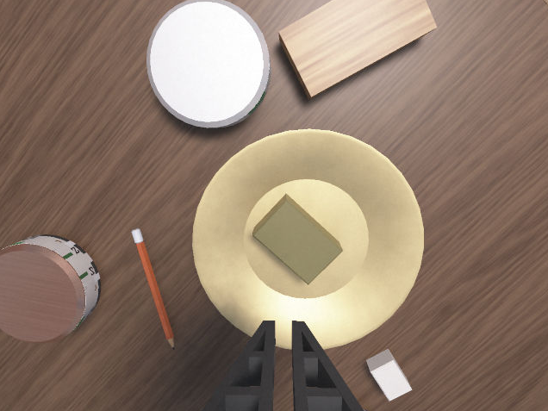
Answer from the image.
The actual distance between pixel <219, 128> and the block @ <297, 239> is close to 107 mm.
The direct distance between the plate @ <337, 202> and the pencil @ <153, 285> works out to 170 mm.
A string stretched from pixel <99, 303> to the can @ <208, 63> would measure 228 mm.
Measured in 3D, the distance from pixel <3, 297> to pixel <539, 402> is 468 mm.
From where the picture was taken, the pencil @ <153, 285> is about 316 mm away.
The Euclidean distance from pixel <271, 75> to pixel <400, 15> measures 98 mm.
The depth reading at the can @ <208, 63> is 250 mm.
